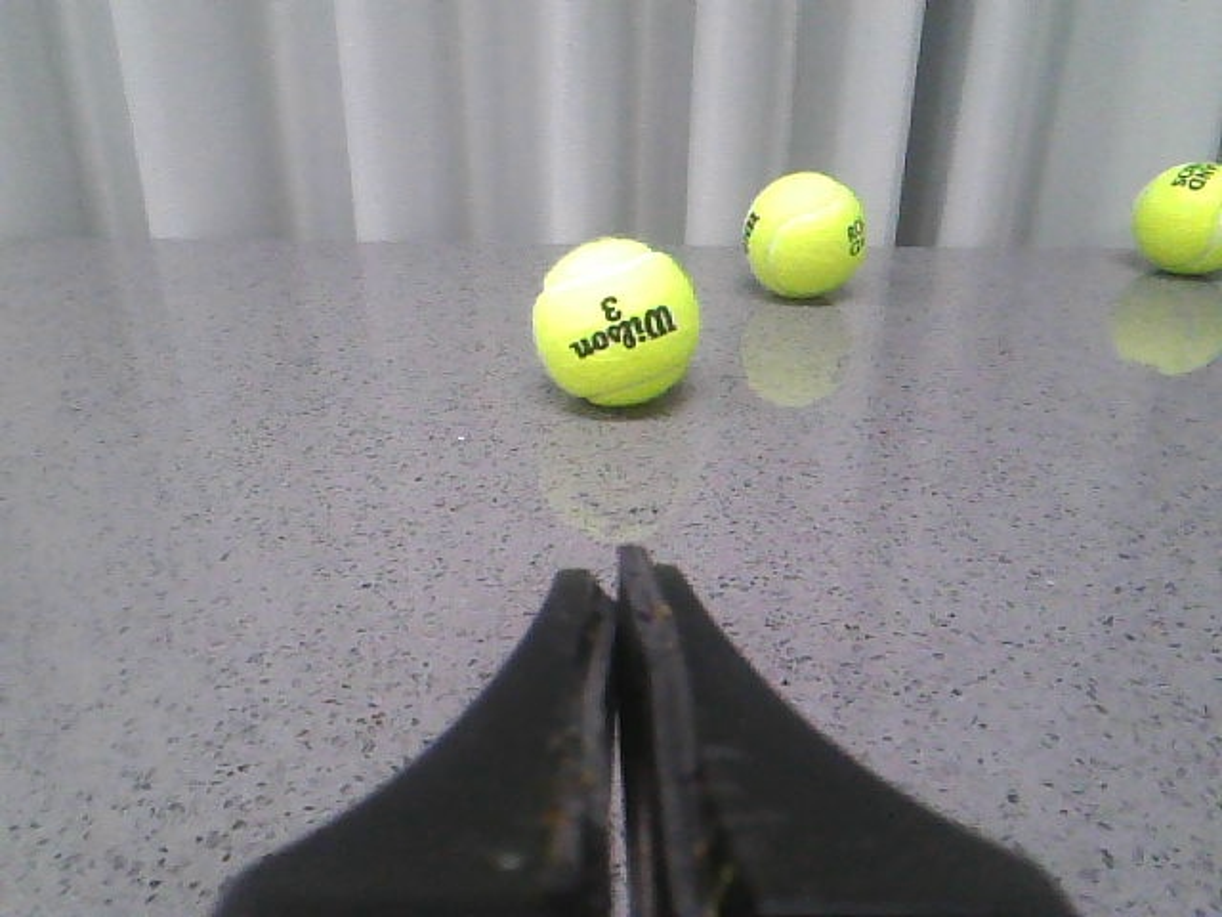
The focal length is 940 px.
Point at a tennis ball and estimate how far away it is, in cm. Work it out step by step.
Pixel: (804, 228)
Endpoints: (803, 172), (803, 297)
Apparent size = 297 − 172 = 125 px
Real size ≈ 6.3 cm
Distance = focal length × real size ÷ apparent size = 940 × 6.3 ÷ 125 = 47.4 cm
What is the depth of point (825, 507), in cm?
30.7
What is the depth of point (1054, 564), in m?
0.28
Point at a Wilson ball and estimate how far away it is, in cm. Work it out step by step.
Pixel: (1177, 209)
Endpoints: (1177, 167), (1177, 272)
Apparent size = 272 − 167 = 105 px
Real size ≈ 5.8 cm
Distance = focal length × real size ÷ apparent size = 940 × 5.8 ÷ 105 = 51.9 cm
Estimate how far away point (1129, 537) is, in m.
0.29
